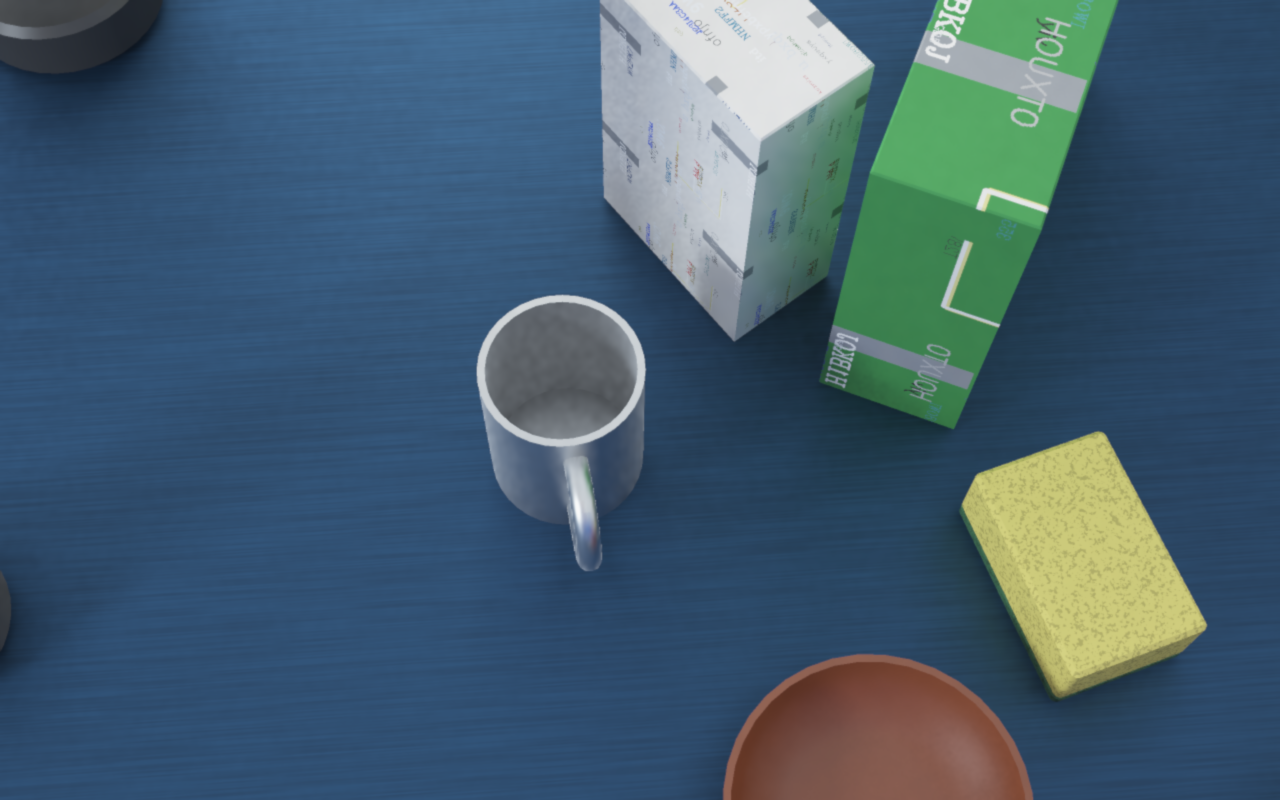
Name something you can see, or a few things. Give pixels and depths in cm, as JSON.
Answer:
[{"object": "sponge", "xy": [1079, 566], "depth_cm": 67.9}]

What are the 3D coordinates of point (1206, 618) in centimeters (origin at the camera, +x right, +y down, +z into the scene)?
(24.2, 9.3, 71.1)

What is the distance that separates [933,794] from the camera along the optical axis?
26.54 inches

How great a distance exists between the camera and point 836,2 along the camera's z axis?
33.37 inches

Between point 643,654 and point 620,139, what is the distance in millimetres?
225

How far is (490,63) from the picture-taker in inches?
32.67

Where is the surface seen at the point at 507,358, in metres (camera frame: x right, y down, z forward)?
(-0.055, -0.017, 0.697)

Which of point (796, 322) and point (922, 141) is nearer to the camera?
point (922, 141)

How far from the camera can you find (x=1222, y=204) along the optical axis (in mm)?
799

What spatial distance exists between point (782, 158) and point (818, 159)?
0.096 feet

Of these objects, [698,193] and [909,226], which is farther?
[698,193]

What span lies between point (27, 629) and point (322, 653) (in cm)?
12.6

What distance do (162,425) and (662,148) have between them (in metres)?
0.256

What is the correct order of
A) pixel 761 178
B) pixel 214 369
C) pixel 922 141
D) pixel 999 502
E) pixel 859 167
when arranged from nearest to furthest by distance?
pixel 922 141 < pixel 761 178 < pixel 999 502 < pixel 214 369 < pixel 859 167

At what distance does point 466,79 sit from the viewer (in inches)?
32.50

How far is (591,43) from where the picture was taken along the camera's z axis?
0.835 meters

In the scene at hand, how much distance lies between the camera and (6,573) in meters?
0.715

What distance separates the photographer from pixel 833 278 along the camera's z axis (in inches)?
30.69
